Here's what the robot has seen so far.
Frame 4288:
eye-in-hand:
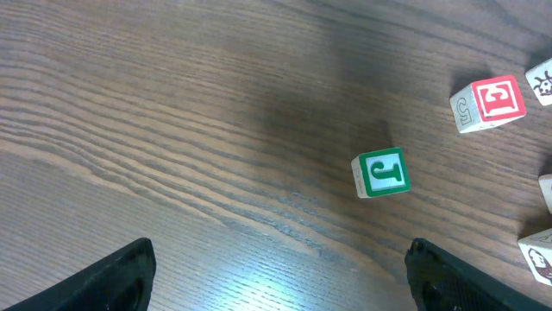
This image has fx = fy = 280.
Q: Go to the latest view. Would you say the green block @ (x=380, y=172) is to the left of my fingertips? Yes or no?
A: no
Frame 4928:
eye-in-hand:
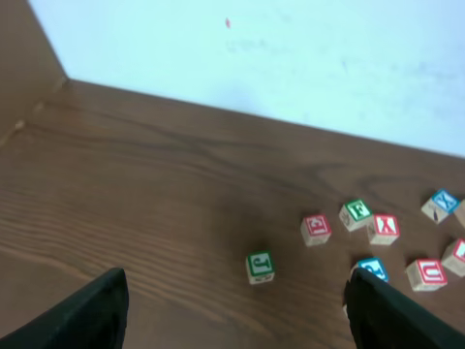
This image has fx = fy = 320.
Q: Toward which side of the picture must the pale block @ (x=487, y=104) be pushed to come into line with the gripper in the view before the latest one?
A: left
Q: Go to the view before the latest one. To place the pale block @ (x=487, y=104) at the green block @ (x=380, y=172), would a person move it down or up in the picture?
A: down
